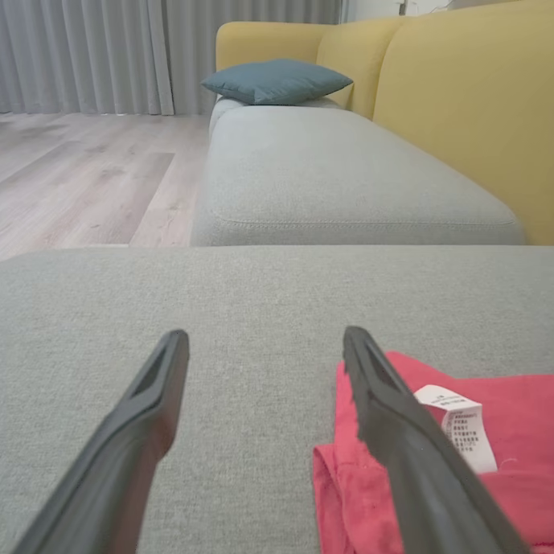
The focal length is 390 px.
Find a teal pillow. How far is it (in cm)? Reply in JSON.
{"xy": [283, 81], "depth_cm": 153.4}
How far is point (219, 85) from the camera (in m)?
1.656
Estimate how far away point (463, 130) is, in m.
0.894
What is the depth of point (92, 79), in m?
3.238
